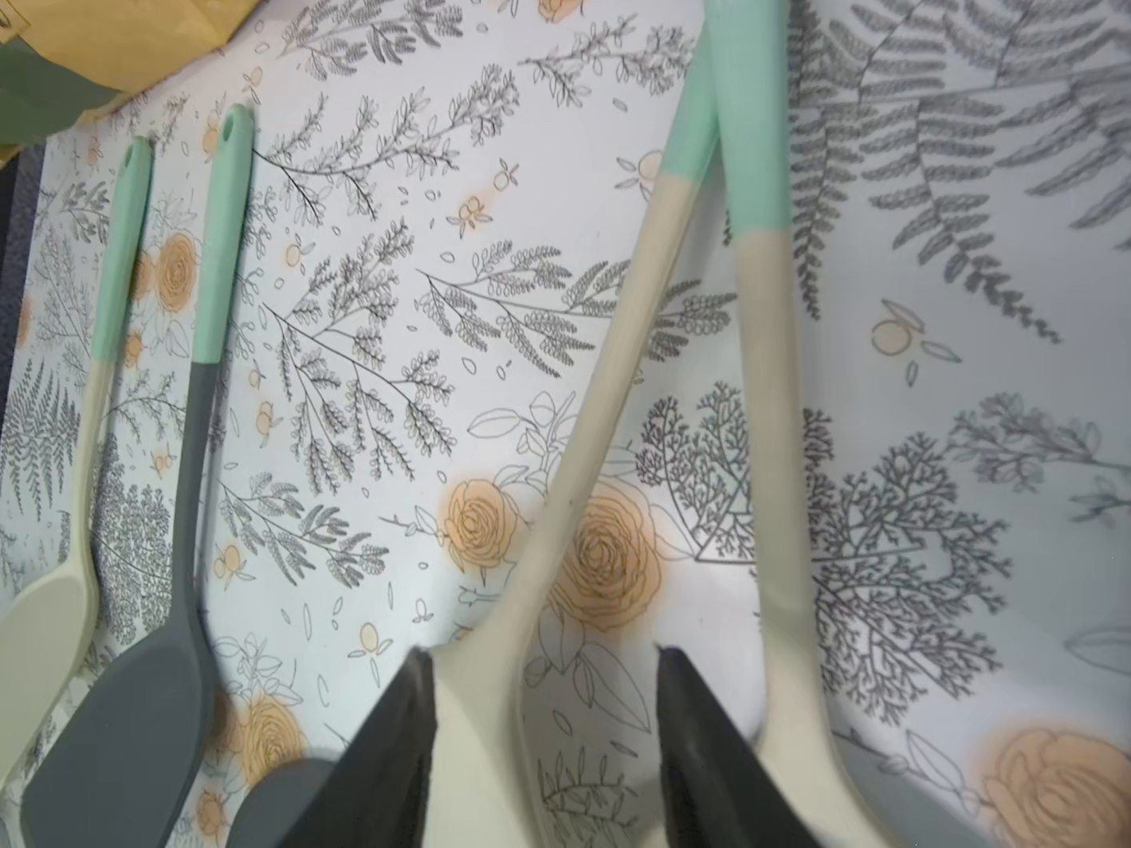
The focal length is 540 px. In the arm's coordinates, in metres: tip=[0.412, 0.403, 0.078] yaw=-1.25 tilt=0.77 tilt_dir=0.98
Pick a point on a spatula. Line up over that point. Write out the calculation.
Spatula: at (107, 790)
Where the gripper would land: (648, 599)
Gap right in the picture ≈ -0.230 m
Gap up in the picture ≈ -0.099 m
Picture right, in the arm's axes = (cos(yaw), sin(yaw)) = (cos(-1.25), sin(-1.25)) = (0.315, -0.949)
Picture up, in the arm's axes = (-sin(yaw), cos(yaw)) = (0.949, 0.315)
Move = gap right × picture right + gap up × picture up = -0.230 × (0.315, -0.949) + (-0.099) × (0.949, 0.315) = (-0.166, 0.187) m
New position = tip + move = (0.412, 0.403) + (-0.166, 0.187) = (0.246, 0.590) m
Distance to move = √((-0.166)² + 0.187²) = 0.250 m
Lined up before the move (within 0.02 m)? 0.250 ≥ 0.02, so no
